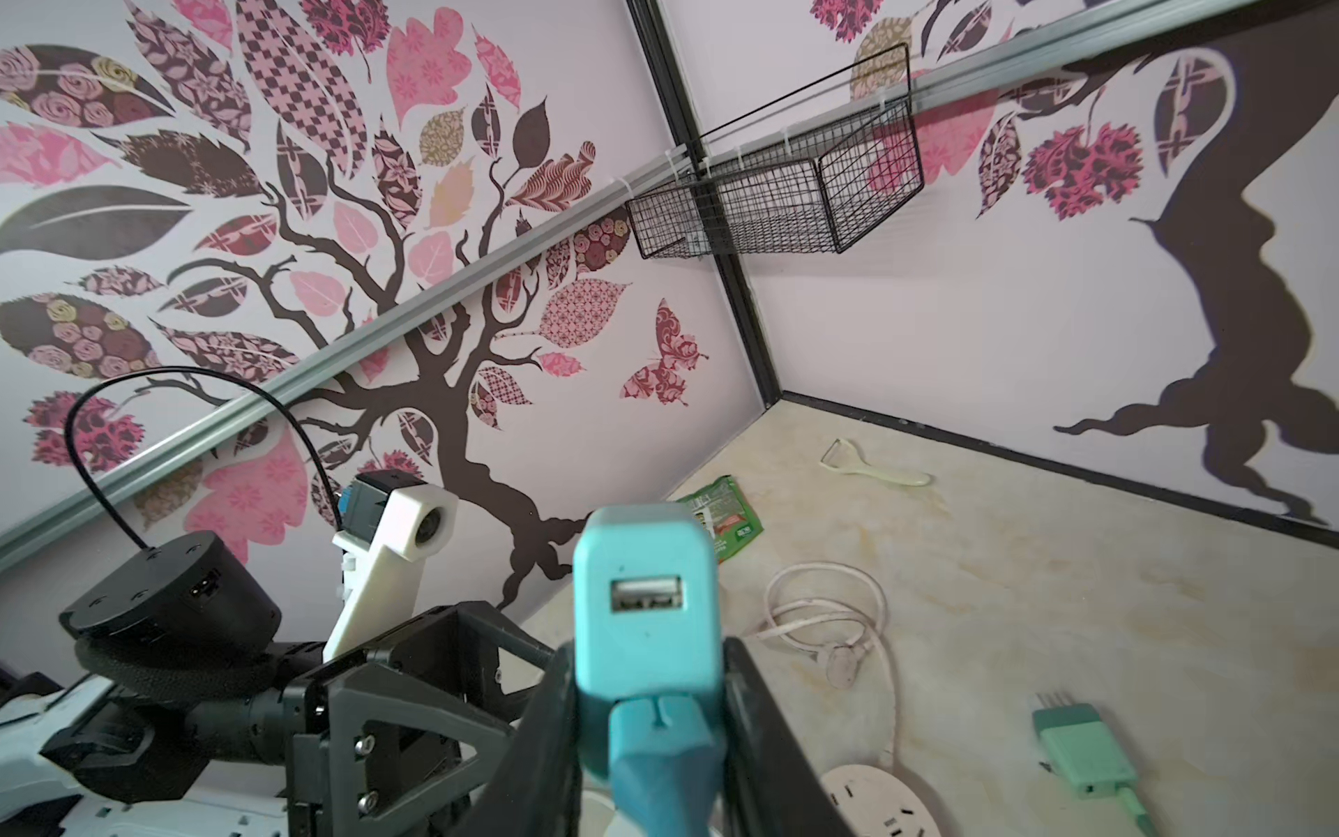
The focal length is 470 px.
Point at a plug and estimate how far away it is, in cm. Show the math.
Position in the image: (646, 602)
Edge pixels: (573, 644), (720, 637)
Apparent span = √((720 - 573)² + (644 - 637)²) = 147 px
Real span ≈ 2.5 cm
Depth = focal length · real span / apparent span = 470 · 2.5 / 147 = 8.0 cm
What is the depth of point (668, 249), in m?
0.766
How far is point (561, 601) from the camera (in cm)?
70.9
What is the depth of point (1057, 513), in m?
0.500
